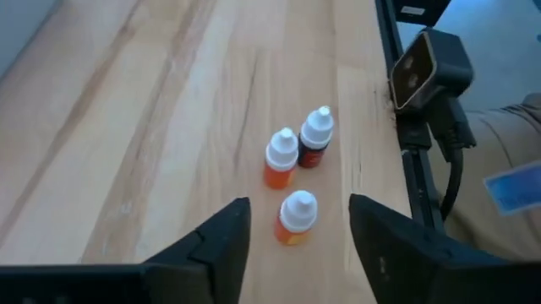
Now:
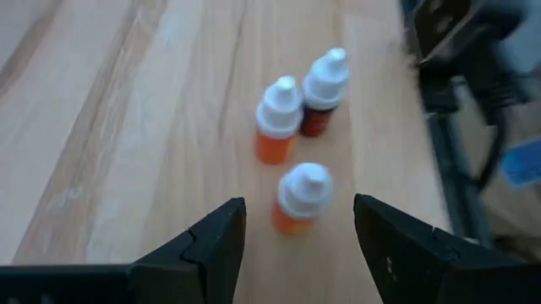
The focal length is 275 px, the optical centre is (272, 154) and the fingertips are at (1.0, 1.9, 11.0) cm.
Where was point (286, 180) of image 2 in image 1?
[286, 202]
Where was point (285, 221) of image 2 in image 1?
[284, 233]
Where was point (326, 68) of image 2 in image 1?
[318, 120]
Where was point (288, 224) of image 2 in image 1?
[287, 235]
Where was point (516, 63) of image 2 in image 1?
[466, 116]
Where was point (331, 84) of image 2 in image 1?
[322, 131]
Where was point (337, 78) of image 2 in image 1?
[326, 126]
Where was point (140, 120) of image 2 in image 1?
[174, 152]
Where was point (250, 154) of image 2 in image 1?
[259, 180]
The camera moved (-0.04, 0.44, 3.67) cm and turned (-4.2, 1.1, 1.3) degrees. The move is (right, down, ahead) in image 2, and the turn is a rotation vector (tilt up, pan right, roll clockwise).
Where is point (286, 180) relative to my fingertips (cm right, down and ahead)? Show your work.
Same point in image 1: (286, 202)
Lens distortion: small
With the camera's turn undone = (286, 202) rotated by (4.2, -1.1, -1.3) degrees = (281, 181)
Parallax in x = 281 − 286 = -5 px, too small to triangulate
Depth by eye ≈ 8.9 cm
Right of the camera = (x − centre x) × depth / focal length = (286 − 272) × 8.9 / 275 = 0.5 cm
Down from the camera = (y − centre y) × depth / focal length = (180 − 154) × 8.9 / 275 = 0.8 cm
From the fingertips = (right, down, depth) − fingertips = (0.5, 0.8, 8.9) − (1.0, 1.9, 11.0) = (-0.5, -1.1, -2.1) cm
Would the fingertips close on that exact spot? maybe
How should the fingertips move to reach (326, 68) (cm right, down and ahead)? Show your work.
Same point in image 1: (318, 120)
Lens distortion: small
With the camera's turn undone = (318, 120) rotated by (4.2, -1.1, -1.3) degrees = (312, 98)
Parallax in y = 98 − 68 = 30 px
Pixels from centre = 98 − 154 = -56 px
Depth = (focal length × move down − pixels from centre × move ahead) / parallax = (275 × 0.44 − (-56) × 3.67) / 30 = (121 − (-205.52)) / 30 = 326.52 / 30 = 10.9 cm
Right of the camera = (x − centre x) × depth / focal length = (326 − 272) × 10.9 / 275 = 2.1 cm
Down from the camera = (y − centre y) × depth / focal length = (68 − 154) × 10.9 / 275 = -3.4 cm
From the fingertips = (right, down, depth) − fingertips = (2.1, -3.4, 10.9) − (1.0, 1.9, 11.0) = (1.1, -5.3, -0.1) cm
Would the fingertips close on that exact spot? no
